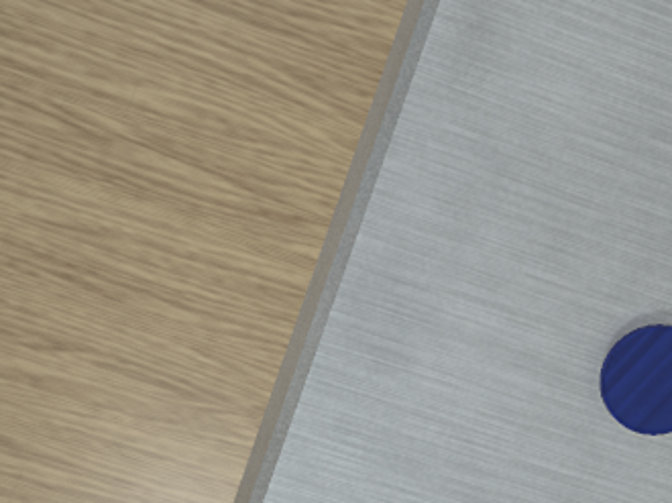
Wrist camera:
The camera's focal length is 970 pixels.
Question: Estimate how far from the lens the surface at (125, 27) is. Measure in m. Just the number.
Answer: 0.824

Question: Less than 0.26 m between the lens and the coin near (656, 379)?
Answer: Yep.

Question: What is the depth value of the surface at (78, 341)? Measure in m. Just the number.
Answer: 0.868

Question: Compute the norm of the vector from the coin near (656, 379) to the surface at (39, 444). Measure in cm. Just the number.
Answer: 81.3

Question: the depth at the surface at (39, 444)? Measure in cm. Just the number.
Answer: 88.3

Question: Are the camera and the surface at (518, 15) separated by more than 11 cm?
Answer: Yep.

